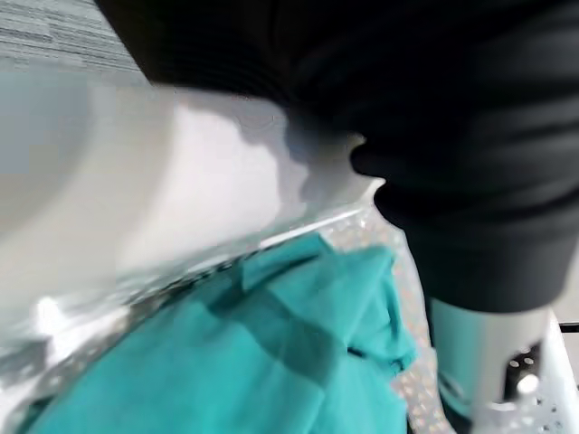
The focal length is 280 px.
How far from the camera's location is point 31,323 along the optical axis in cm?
6.3

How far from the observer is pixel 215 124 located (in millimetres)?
61

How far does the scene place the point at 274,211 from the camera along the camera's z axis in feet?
0.28

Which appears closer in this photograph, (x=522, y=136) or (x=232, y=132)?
(x=522, y=136)

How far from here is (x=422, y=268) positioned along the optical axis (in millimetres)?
66

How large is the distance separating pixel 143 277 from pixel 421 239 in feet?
0.22

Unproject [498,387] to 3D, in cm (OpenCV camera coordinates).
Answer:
(4.6, 3.5, 6.4)

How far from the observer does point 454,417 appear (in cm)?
7.7

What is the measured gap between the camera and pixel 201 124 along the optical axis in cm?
5.9

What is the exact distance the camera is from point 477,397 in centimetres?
6.7

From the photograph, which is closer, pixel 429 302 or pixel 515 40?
pixel 515 40

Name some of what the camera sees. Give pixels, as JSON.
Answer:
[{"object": "teal garment", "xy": [225, 362]}]

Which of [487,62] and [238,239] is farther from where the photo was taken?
[238,239]

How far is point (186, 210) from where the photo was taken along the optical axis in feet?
0.21

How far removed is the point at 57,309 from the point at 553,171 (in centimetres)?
9.8

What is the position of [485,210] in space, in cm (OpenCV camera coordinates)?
(3.2, -0.4, 4.8)
